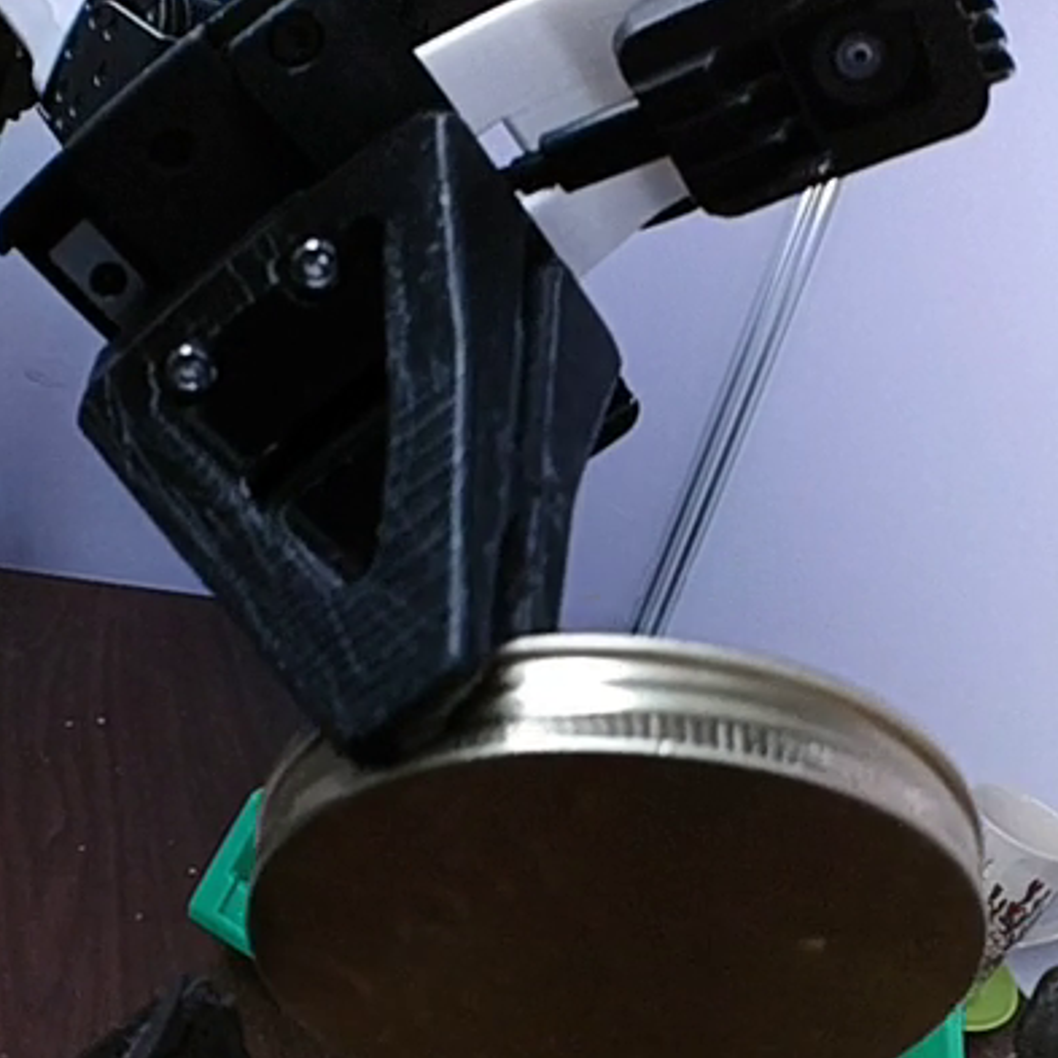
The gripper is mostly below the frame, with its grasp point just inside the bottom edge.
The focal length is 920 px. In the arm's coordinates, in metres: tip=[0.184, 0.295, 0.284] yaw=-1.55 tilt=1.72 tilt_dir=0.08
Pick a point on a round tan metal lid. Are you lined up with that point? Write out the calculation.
Round tan metal lid: pixel (668, 887)
Where the gripper would land if lowered straight down: (628, 1040)
Offset right in the image: about -0.005 m (as if seen from straight overhead; perspective puts the point's pixel right of the landing spot)
Offset up in the image: about -0.005 m (as if seen from straight overhead; perspective puts the point's pixel above the landing spot)
Image right, in the arm's axes = (cos(yaw), sin(yaw)) = (cos(-1.55), sin(-1.55)) = (0.021, -1.000)
Image up, in the arm's axes = (-sin(yaw), cos(yaw)) = (1.000, 0.021)
Move = offset right * image right + offset up * image up = -0.005 * (0.021, -1.000) + (-0.005) * (1.000, 0.021) = (-0.005, 0.005) m
Goal = tip + move = (0.184, 0.295) + (-0.005, 0.005) = (0.179, 0.300) m
Length of the move = sqrt((-0.005)^2 + 0.005^2) = 0.007 m
Lined up (within 0.02 m)? 0.007 < 0.02, so yes
